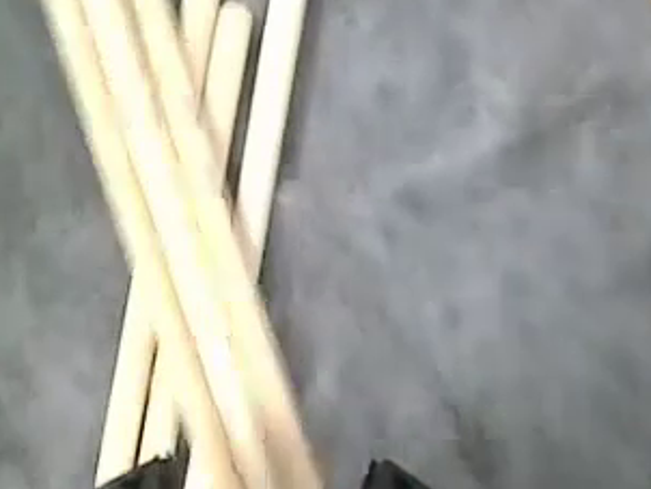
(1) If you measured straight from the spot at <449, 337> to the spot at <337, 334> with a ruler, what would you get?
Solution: Straight line: 2.0 centimetres.
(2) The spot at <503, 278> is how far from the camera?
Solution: Estimated at 16.9 centimetres.
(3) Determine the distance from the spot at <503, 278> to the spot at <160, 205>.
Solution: approx 6.0 centimetres
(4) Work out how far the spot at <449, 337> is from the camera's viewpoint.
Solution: I'd say 16.8 centimetres.
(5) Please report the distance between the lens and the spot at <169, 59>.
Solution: That's 15.6 centimetres.
